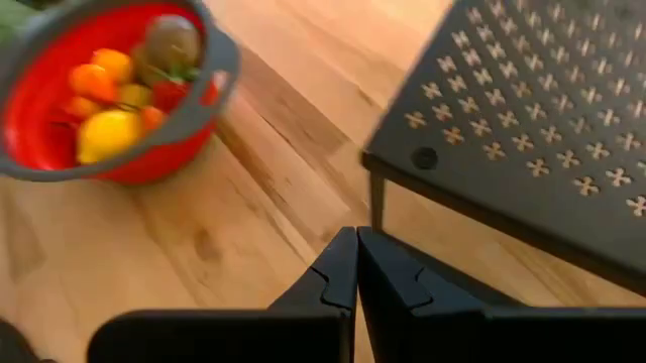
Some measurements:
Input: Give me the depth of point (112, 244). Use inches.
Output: 11.2
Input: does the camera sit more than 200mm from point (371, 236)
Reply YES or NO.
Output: NO
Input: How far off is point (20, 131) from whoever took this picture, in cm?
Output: 27.3
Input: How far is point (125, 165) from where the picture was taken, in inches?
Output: 9.1
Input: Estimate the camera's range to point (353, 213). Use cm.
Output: 26.4
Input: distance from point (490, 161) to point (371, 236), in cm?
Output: 5.8
